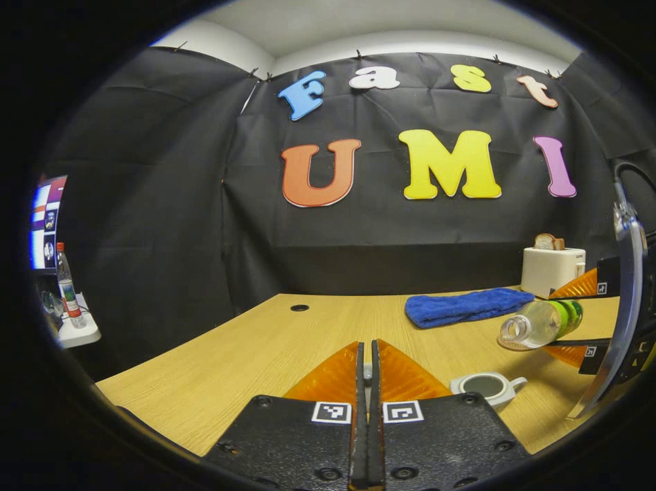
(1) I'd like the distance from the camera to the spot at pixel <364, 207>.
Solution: roughly 67.9 centimetres
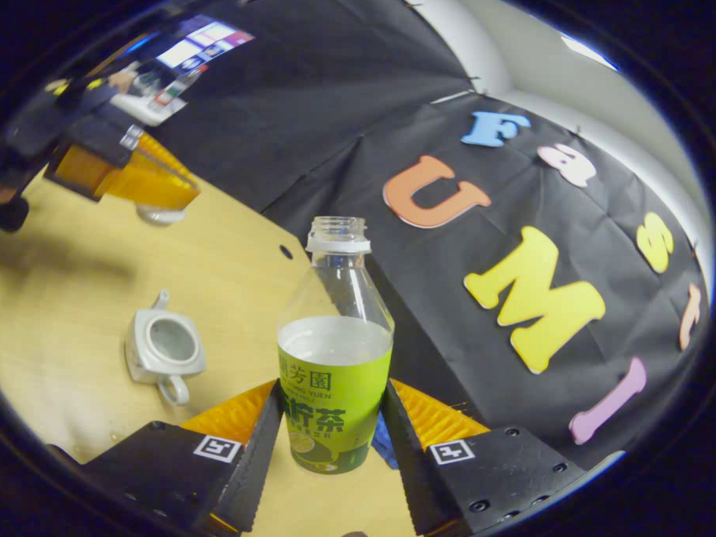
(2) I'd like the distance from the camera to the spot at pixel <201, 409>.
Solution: roughly 19.0 centimetres
